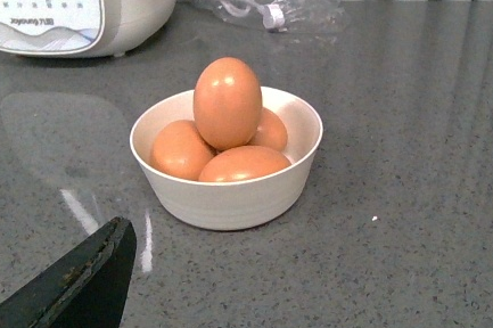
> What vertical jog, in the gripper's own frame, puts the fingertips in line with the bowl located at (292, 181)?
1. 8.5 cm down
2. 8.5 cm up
1. 8.5 cm down
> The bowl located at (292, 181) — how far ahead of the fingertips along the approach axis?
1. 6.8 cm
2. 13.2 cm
2. 13.2 cm
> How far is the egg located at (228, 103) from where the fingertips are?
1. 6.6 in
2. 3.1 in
1. 6.6 in
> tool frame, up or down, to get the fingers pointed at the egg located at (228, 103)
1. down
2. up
1. down
